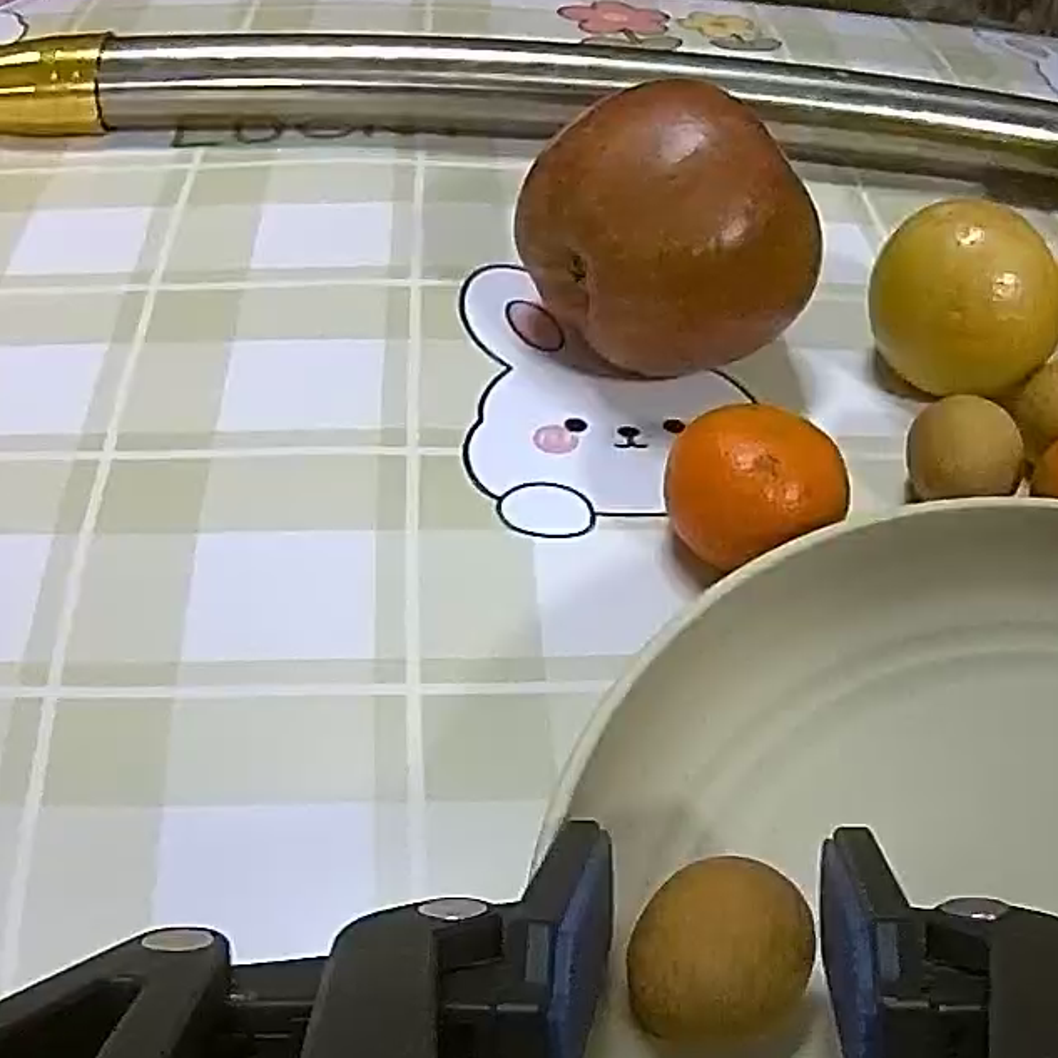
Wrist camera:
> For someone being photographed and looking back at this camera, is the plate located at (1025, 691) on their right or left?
left
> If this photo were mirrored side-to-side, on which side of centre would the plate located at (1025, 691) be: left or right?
left
